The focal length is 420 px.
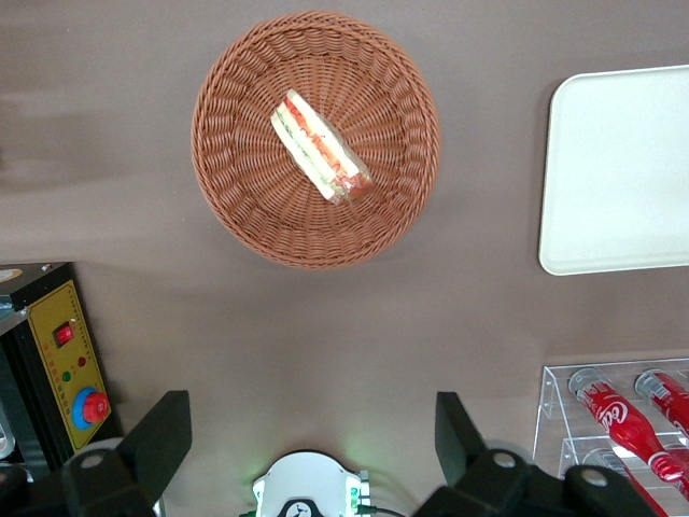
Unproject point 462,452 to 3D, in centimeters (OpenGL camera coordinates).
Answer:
(3.1, -5.1, -11.3)

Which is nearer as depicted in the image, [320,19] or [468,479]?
[468,479]

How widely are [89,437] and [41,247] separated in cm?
28.1

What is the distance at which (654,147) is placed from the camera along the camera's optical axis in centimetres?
54.4

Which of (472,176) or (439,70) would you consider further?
(472,176)

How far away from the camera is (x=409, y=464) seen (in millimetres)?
726

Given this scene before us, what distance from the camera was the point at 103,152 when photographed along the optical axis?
541 millimetres

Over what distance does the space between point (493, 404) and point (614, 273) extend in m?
0.275

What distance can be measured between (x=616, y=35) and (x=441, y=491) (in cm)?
60.6

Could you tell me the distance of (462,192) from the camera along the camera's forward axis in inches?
22.18

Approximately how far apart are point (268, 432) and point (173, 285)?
29.3cm

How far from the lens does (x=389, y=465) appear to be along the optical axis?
72.7 cm

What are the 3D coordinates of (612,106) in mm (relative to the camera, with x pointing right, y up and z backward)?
(336, 201, -526)

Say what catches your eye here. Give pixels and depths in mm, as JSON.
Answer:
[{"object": "sandwich", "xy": [318, 147], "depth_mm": 448}, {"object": "basket", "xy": [259, 205], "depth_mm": 555}, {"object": "tray", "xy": [620, 172], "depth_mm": 555}]

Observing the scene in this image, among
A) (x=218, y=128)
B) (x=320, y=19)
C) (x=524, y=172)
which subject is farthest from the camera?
(x=524, y=172)

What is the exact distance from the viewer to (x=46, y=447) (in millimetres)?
530

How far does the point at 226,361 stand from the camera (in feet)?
2.135

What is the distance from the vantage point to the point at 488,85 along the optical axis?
51.7 cm
